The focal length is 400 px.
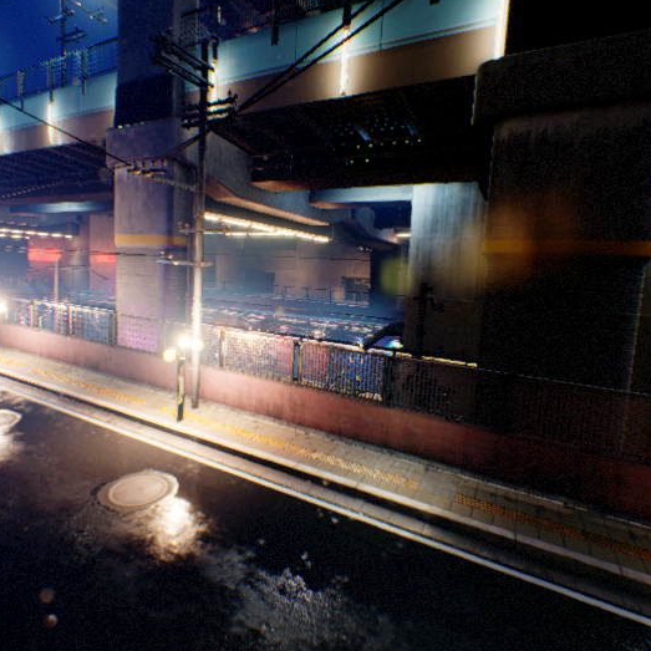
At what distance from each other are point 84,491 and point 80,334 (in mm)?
14564

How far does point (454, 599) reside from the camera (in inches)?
226

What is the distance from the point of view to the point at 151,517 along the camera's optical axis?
6.86 meters

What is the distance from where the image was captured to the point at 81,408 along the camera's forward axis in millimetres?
11258

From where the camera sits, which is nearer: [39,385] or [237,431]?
[237,431]

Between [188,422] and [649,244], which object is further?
[188,422]

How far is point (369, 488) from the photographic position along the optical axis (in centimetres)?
794

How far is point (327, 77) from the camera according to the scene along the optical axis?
1178 centimetres

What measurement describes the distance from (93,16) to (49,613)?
84.5 feet

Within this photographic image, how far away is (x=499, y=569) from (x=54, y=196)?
2888 centimetres

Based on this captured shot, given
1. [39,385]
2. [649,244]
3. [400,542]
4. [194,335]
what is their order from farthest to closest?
[39,385] > [194,335] > [649,244] > [400,542]

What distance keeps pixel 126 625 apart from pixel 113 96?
18377 millimetres

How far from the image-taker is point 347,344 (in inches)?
791

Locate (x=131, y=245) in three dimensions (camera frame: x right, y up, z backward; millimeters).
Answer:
(-7692, 3159, -15206)

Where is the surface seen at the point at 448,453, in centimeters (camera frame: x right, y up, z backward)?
(268, -280, -908)

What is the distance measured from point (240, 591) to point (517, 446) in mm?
5941

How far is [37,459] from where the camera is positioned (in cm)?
837

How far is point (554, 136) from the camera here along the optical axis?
8.92 meters

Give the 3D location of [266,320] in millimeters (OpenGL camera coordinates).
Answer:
(-3705, 347, -24760)

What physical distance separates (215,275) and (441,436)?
6729 centimetres

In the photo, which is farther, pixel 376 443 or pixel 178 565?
pixel 376 443

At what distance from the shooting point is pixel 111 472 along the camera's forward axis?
8.13 meters

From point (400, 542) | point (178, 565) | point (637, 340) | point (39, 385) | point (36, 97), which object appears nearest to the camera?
point (178, 565)
